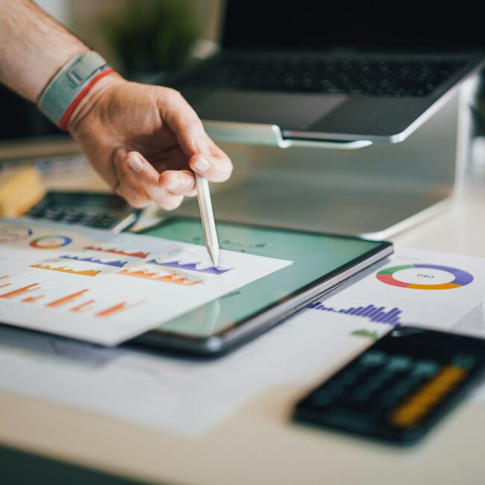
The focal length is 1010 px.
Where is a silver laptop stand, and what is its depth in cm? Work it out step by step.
Pixel: (343, 177)
Opposite edges: (180, 208), (464, 163)
Apparent size = √((464 − 180)² + (208 − 163)²) = 288 px
True size ≈ 25.9 cm
Distance = focal length × true size ÷ apparent size = 1010 × 25.9 ÷ 288 = 90.8 cm
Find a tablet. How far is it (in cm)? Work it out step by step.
Pixel: (266, 291)
Opposite edges: (133, 340), (386, 242)
Apparent size = √((386 − 133)² + (340 − 242)²) = 271 px
True size ≈ 17.8 cm
Distance = focal length × true size ÷ apparent size = 1010 × 17.8 ÷ 271 = 66.3 cm
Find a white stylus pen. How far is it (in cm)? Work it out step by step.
Pixel: (207, 218)
Opposite edges: (199, 175), (216, 266)
Apparent size = √((216 − 199)² + (266 − 175)²) = 93 px
True size ≈ 6.3 cm
Distance = focal length × true size ÷ apparent size = 1010 × 6.3 ÷ 93 = 68.4 cm
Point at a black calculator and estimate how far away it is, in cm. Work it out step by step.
Pixel: (86, 210)
Opposite edges: (33, 207), (136, 214)
Apparent size = √((136 − 33)² + (214 − 207)²) = 103 px
True size ≈ 8.6 cm
Distance = focal length × true size ÷ apparent size = 1010 × 8.6 ÷ 103 = 84.3 cm
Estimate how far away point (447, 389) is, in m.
0.547
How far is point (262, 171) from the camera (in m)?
1.015
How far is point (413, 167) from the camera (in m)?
0.920
